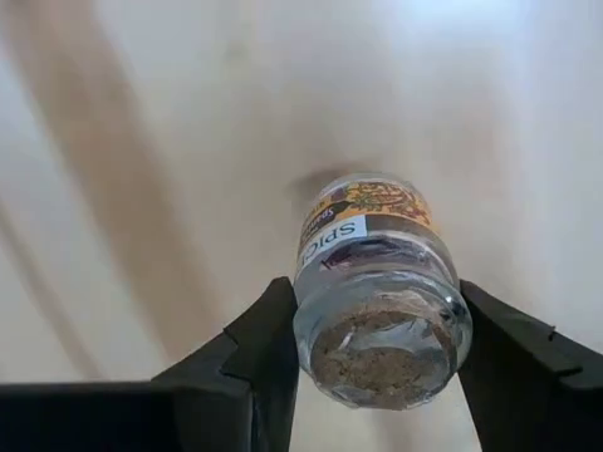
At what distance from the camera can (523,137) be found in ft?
0.483

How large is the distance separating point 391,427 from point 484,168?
131 mm

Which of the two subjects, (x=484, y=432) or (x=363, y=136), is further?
(x=363, y=136)

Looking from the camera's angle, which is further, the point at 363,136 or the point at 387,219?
the point at 363,136

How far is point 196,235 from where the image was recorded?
0.176 meters

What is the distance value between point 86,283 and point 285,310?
140mm

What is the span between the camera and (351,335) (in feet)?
0.250

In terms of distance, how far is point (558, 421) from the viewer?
0.057 m

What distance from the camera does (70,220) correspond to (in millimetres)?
180

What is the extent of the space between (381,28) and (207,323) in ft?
0.469

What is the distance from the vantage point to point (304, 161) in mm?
160

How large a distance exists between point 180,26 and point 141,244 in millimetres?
88

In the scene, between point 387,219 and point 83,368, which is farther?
point 83,368

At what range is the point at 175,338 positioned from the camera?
196 millimetres

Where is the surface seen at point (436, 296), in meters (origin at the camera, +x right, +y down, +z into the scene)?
(0.026, 0.014, 0.076)

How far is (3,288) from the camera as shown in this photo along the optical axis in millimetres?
196

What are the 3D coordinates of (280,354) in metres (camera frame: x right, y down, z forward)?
(-0.004, 0.024, 0.077)

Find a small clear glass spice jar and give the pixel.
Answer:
[377, 301]
